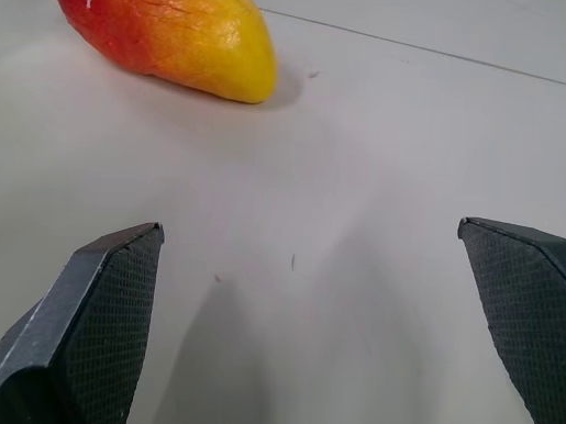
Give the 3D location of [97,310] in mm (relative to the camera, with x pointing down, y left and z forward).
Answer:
(15, 29, 66)

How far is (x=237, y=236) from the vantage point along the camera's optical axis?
0.451 ft

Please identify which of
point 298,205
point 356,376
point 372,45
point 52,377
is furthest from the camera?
point 372,45

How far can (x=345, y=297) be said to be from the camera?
0.13m

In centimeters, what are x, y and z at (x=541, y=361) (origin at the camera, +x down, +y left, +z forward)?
(2.5, -4.4, 7.3)

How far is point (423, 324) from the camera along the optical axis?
0.12 metres

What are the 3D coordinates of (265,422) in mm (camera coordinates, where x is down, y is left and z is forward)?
(50, 4, 101)

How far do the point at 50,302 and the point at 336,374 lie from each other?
74 mm

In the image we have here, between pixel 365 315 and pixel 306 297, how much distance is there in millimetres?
18

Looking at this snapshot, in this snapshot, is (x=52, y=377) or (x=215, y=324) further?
(x=215, y=324)

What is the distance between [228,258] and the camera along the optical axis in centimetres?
13.1

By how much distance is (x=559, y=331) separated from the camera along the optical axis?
6.9 centimetres

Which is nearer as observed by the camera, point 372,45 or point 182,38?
point 182,38

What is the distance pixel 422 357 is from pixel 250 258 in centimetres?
5.6

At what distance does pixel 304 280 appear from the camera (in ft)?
0.43

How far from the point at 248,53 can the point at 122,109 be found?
0.183 ft

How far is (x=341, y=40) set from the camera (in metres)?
0.24

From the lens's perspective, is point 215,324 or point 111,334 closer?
point 111,334

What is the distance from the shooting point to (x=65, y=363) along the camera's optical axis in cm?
5.7

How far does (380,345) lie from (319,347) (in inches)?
0.67

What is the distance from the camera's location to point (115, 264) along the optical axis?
0.240 feet

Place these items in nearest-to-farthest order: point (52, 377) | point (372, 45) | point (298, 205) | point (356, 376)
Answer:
point (52, 377) < point (356, 376) < point (298, 205) < point (372, 45)
